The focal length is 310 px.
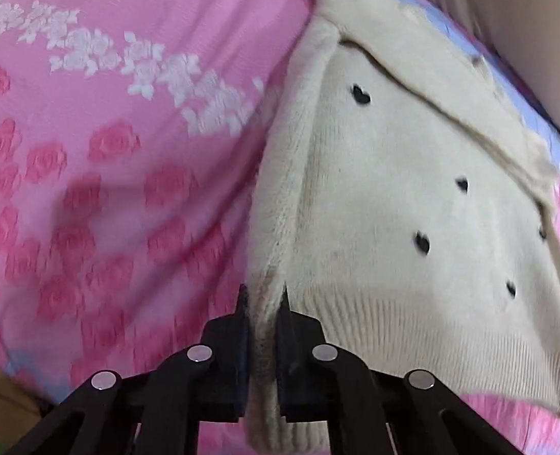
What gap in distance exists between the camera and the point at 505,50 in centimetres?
49.4

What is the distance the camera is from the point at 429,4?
492 millimetres

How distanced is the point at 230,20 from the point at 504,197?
38.0cm

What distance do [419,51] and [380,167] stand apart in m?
0.22

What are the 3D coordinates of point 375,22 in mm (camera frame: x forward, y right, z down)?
(313, 122, -248)

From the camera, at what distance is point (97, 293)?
0.527 feet

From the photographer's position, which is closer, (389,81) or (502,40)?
(389,81)

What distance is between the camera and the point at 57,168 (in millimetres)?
171

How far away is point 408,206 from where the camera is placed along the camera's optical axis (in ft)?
0.79

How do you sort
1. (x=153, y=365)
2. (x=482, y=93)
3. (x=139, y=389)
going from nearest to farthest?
(x=139, y=389) < (x=153, y=365) < (x=482, y=93)

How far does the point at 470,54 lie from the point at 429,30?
151mm

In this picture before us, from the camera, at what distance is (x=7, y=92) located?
165 mm

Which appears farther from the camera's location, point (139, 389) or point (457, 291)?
point (457, 291)

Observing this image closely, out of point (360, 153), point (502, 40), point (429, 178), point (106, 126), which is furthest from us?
point (502, 40)

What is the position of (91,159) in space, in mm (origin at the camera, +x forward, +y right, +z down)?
(182, -127, -45)

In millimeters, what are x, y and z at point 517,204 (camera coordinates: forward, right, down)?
(336, 324, -26)

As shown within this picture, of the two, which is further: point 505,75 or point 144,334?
point 505,75

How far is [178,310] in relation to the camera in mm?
176

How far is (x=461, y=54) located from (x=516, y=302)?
0.39m

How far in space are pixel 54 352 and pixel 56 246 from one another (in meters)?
0.07

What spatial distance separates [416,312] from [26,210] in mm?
280

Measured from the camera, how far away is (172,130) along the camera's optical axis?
20.7 cm

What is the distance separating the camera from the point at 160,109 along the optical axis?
0.685 ft
